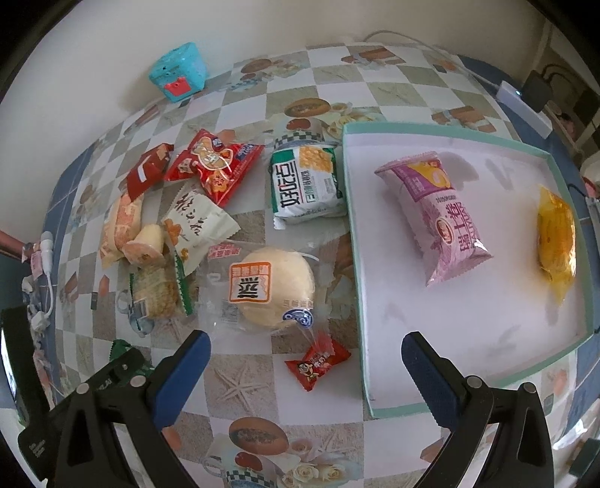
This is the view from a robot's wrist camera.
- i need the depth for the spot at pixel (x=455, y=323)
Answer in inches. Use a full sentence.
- In camera coordinates, the spot at pixel (x=455, y=323) has a depth of 5.9 inches.
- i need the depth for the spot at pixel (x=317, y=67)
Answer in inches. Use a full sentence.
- In camera coordinates, the spot at pixel (x=317, y=67) has a depth of 9.9 inches.
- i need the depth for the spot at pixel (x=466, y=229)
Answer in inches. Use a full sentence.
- In camera coordinates, the spot at pixel (x=466, y=229) has a depth of 5.1 inches.
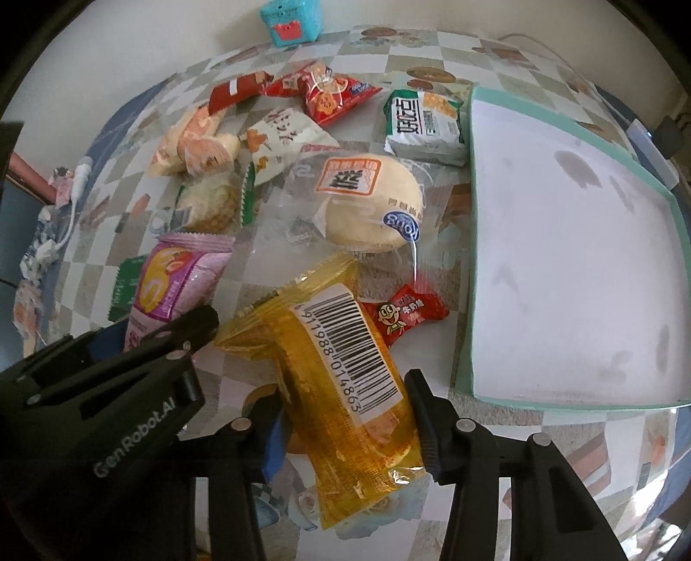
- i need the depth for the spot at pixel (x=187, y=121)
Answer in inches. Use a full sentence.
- In camera coordinates, the spot at pixel (x=187, y=121) has a depth of 6.8 inches.
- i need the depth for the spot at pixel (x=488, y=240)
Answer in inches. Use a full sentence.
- In camera coordinates, the spot at pixel (x=488, y=240) has a depth of 5.7 inches.
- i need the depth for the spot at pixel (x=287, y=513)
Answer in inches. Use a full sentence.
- In camera coordinates, the spot at pixel (x=287, y=513) has a depth of 4.7 inches.
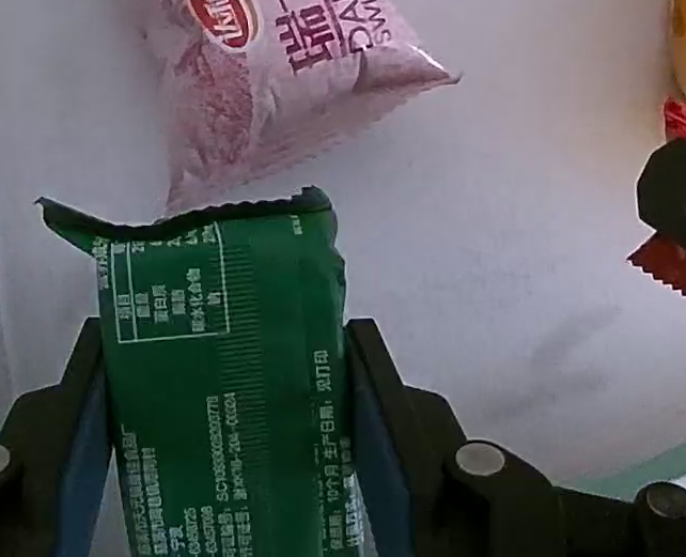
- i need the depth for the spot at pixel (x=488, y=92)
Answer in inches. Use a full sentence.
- In camera coordinates, the spot at pixel (x=488, y=92) has a depth of 6.5 inches.
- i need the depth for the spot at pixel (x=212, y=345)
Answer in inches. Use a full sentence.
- In camera coordinates, the spot at pixel (x=212, y=345) has a depth of 4.1 inches.
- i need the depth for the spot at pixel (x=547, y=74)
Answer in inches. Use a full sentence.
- In camera coordinates, the spot at pixel (x=547, y=74) has a depth of 6.7 inches.
